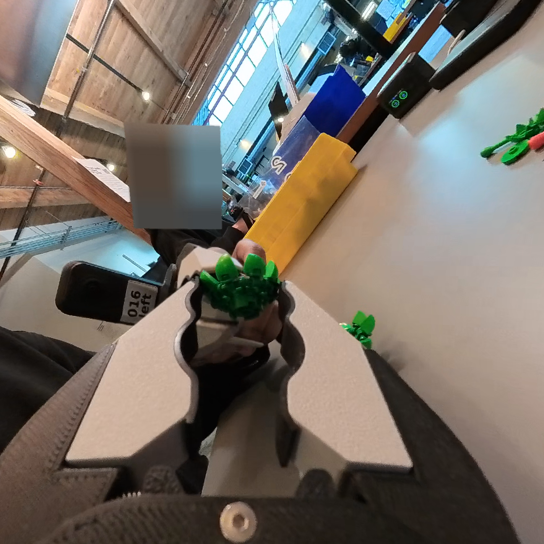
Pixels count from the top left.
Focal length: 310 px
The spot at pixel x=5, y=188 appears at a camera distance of 3.64 m.
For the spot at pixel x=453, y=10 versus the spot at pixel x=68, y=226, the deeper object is the spot at pixel x=68, y=226.
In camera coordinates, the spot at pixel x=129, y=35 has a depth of 4.19 m.
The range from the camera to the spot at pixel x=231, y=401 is 0.37 m.
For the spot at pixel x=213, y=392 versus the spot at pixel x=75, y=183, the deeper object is the spot at pixel x=75, y=183.
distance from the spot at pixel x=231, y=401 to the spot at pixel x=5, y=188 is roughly 4.76 m
